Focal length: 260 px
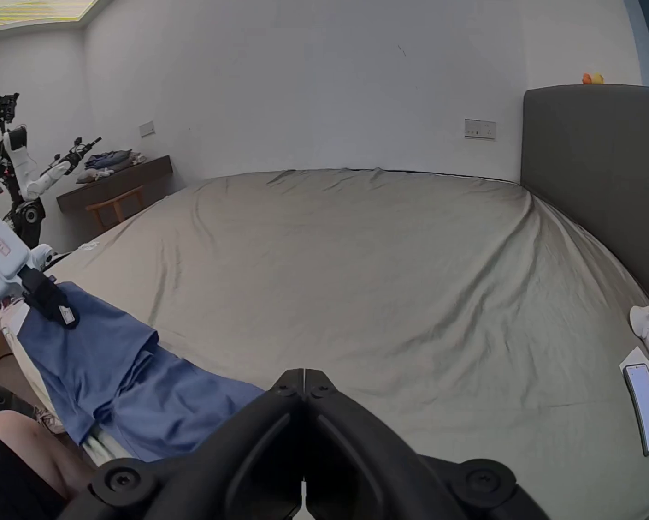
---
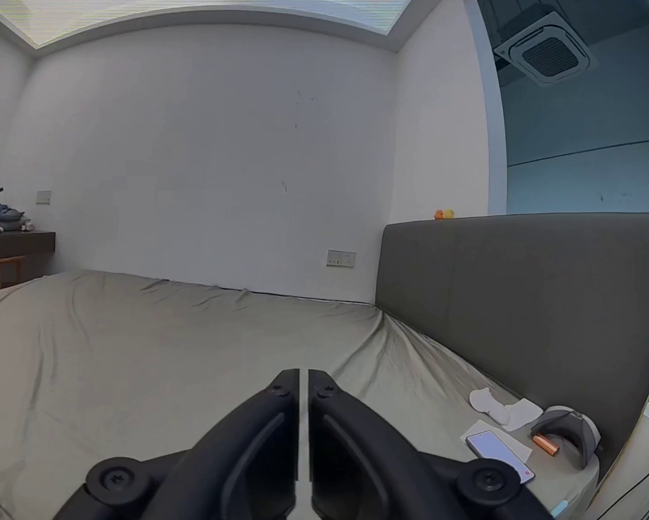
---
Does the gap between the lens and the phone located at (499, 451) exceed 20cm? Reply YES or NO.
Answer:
YES
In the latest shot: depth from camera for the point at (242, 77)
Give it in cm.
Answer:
137cm
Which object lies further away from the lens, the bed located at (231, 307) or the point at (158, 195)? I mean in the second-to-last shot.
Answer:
The point at (158, 195)
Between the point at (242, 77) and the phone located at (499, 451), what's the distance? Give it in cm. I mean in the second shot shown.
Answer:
204cm
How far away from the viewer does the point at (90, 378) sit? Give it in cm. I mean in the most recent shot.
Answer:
38cm
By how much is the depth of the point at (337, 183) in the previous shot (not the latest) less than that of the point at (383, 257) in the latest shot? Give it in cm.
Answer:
43cm
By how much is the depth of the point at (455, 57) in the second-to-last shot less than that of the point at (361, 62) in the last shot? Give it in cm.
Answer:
57cm
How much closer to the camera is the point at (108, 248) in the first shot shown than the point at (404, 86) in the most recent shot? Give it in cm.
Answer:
72cm
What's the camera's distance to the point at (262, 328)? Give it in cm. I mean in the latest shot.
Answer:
93cm
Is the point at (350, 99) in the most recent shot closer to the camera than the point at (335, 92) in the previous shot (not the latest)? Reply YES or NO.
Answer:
NO
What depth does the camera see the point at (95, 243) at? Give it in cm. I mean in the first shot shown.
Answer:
84cm
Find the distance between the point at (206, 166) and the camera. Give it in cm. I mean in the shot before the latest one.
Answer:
159cm
